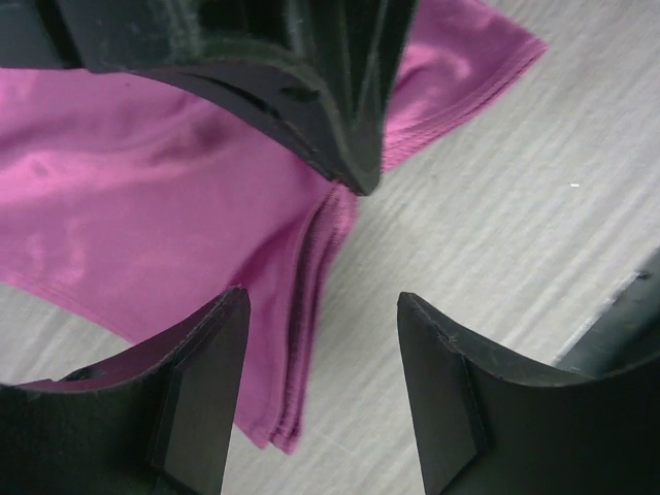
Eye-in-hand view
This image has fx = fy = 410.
Input: Which way to the cloth at (147, 201) from the tool tip, left or right?
Output: left
Input: How far must I push the gripper forward so the fingertips line up with the cloth at (147, 201)? Give it in mm.
Output: 73 millimetres
